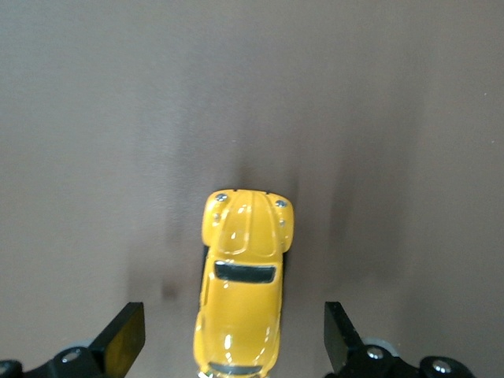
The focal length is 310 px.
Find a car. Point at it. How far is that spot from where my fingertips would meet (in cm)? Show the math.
Where the fingertips would meet: pixel (235, 307), depth: about 16.4 cm
Car: pixel (242, 279), depth: about 14.7 cm
Forward = object depth - fingertip depth = 14.7 - 16.4 = -1.7 cm
Right of the fingertips: about 0.5 cm
Down from the fingertips: about -2.0 cm
Distance = sqrt(forward^2 + right^2 + down^2) = sqrt((-1.7)^2 + 0.5^2 + (-2.0)^2) = 2.7 cm
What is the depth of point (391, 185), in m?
0.175
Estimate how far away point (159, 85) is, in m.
0.167
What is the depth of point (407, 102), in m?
0.172
